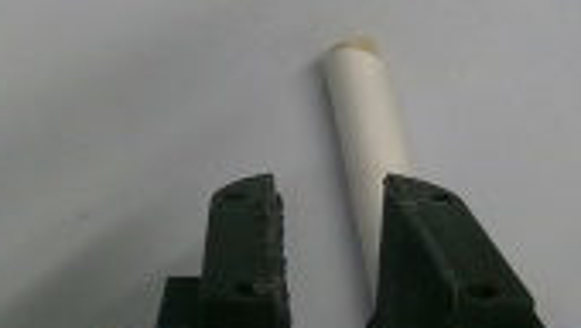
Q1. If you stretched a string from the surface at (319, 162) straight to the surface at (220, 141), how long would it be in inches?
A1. 0.8 inches.

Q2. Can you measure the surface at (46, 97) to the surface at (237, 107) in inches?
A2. 1.6 inches.

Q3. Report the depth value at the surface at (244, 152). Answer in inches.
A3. 6.1 inches.

